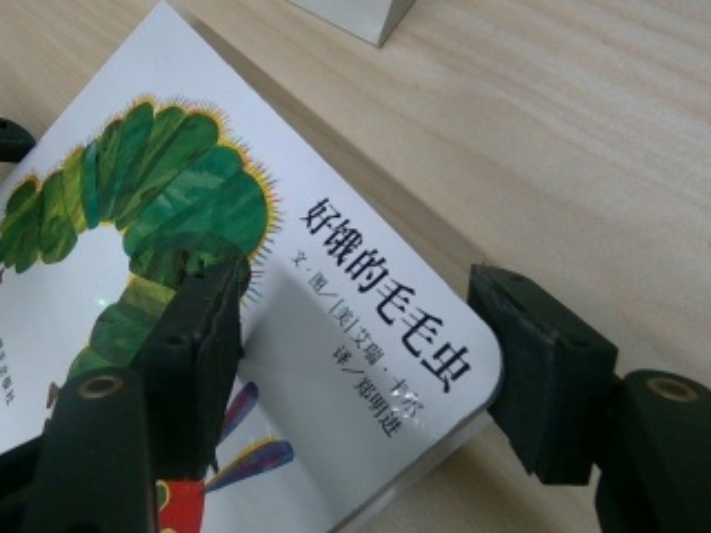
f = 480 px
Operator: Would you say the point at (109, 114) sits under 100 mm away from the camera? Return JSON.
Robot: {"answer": false}
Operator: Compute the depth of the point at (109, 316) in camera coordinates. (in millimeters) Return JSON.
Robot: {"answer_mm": 159}
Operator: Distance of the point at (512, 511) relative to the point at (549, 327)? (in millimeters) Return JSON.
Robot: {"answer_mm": 76}
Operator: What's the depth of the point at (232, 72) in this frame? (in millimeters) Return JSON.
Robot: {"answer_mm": 162}
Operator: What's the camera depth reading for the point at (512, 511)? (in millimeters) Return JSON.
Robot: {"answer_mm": 130}
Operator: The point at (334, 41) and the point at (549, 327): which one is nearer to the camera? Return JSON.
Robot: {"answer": "point at (549, 327)"}
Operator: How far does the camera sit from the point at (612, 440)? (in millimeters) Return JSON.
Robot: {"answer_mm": 72}
